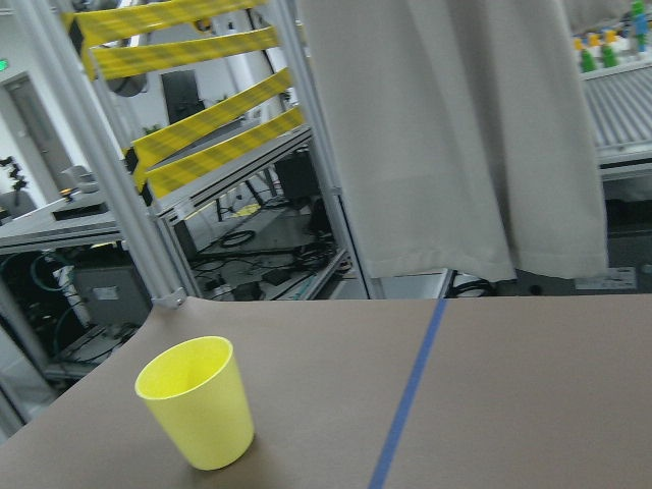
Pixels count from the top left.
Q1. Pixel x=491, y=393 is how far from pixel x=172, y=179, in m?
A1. 1.461 meters

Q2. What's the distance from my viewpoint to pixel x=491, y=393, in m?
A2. 0.379 meters

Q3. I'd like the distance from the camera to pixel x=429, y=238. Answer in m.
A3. 1.144 meters

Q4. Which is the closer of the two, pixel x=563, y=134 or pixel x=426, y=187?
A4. pixel x=563, y=134

